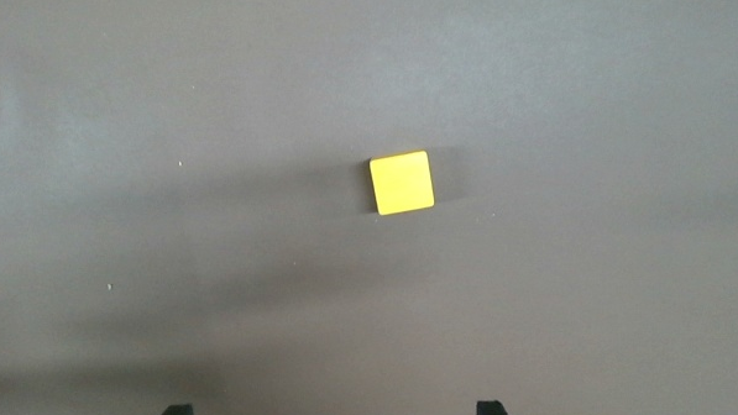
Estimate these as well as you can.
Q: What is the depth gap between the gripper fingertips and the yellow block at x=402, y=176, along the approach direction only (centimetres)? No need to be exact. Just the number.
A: 27
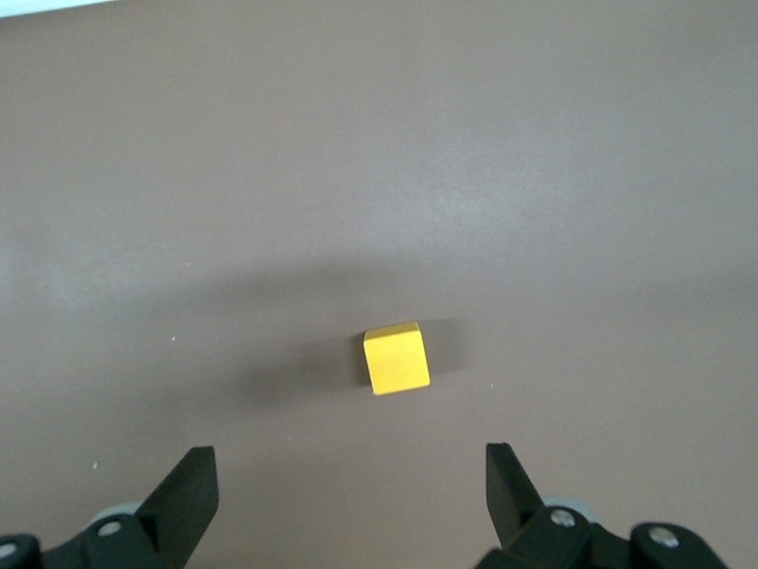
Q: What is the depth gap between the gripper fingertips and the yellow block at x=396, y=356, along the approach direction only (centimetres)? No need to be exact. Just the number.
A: 23
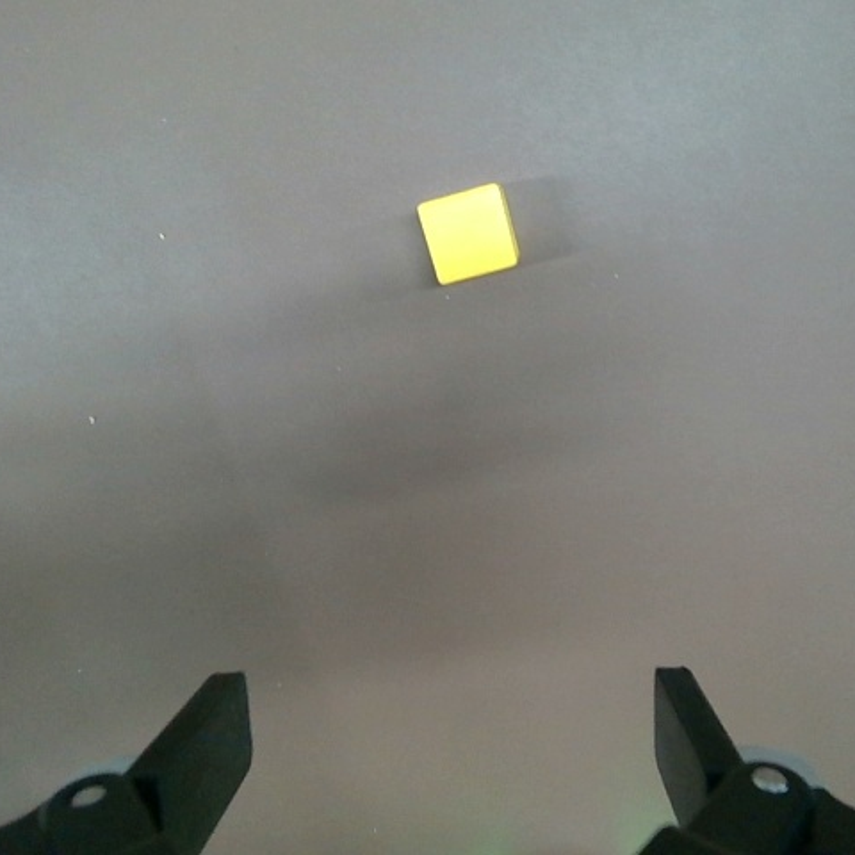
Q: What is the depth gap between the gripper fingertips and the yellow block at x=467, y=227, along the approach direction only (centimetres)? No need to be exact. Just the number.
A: 27
